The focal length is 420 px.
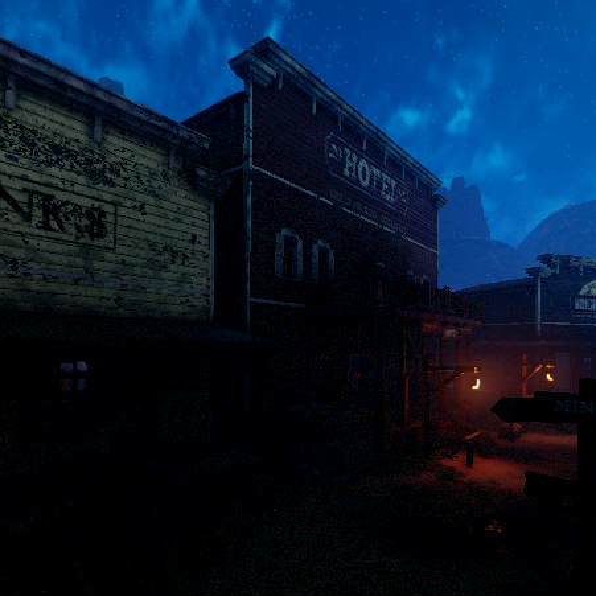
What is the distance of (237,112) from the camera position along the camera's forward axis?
1334cm

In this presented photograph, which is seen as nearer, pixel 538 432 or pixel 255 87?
pixel 255 87

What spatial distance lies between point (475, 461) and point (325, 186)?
10769mm

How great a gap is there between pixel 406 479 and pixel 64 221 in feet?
35.2

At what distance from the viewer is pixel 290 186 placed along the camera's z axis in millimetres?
14518

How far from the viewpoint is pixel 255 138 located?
13251 millimetres

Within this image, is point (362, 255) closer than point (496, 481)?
No

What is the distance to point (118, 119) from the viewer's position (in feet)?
30.1

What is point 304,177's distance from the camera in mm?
15250

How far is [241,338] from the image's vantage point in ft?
30.2

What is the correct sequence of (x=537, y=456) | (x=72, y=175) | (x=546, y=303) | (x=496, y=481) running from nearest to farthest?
(x=72, y=175), (x=496, y=481), (x=537, y=456), (x=546, y=303)

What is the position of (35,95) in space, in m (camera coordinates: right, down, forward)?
(-5.02, -3.84, 7.92)

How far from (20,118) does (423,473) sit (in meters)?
13.0

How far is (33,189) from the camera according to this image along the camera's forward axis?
25.4 feet

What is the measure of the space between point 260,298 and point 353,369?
647 inches

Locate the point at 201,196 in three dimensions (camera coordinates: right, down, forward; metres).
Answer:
(-2.58, -2.65, 11.18)

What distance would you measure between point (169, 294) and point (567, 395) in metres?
8.07

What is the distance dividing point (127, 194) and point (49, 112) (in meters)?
2.07

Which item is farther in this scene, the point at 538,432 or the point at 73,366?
the point at 538,432

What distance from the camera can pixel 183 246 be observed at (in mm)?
10547

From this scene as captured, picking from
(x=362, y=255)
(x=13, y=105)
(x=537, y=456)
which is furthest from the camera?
(x=362, y=255)

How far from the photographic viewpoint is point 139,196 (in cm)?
963

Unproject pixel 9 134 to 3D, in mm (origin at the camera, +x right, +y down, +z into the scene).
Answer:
(-5274, -2989, 7492)
